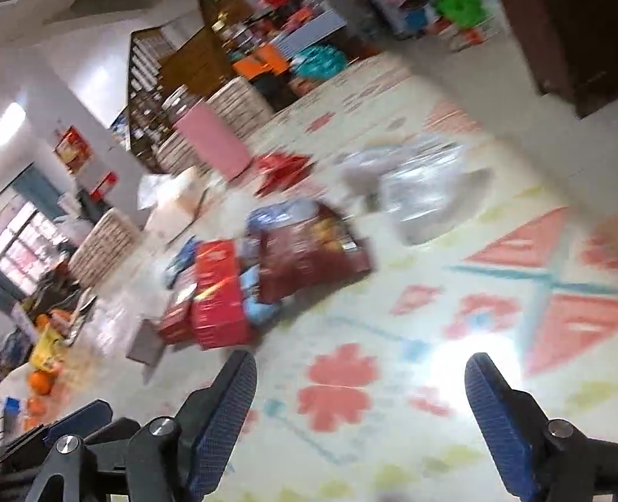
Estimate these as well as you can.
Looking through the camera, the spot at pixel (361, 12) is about 391cm away.
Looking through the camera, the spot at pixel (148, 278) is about 60cm away.
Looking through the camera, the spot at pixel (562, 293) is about 13cm away.
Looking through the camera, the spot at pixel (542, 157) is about 116cm away.
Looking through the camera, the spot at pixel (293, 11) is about 270cm away.
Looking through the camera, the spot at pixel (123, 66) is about 411cm away.
